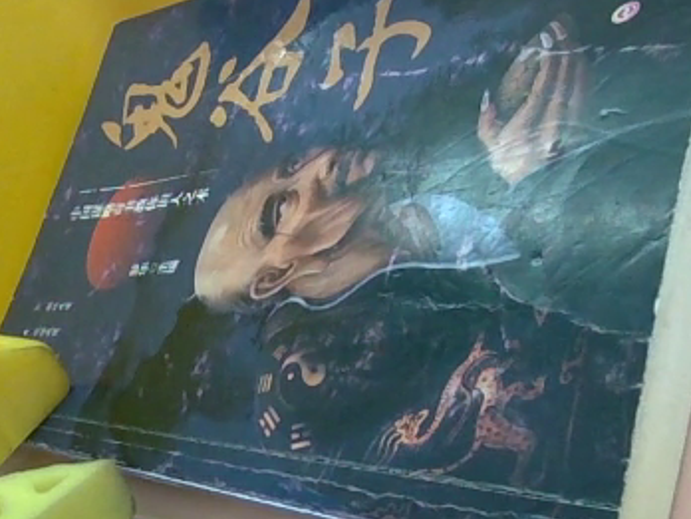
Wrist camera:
Prompt: Please tell me the depth of the spot at (239, 211) as seen from the camera. Give it in m. Just the number.
Response: 0.186

Prompt: For the spot at (388, 486) and the spot at (433, 136), whose distance to the camera is larger?
Response: spot at (433, 136)

Prompt: Depth-wise, the spot at (181, 364) or the spot at (439, 219): which comes first?
Response: spot at (439, 219)

Prompt: quick q: the spot at (503, 34) under 0.088m from the cam?
Response: no

Prompt: From where this photo was taken, how far away is the spot at (46, 516) in m? Just the number.
Response: 0.126

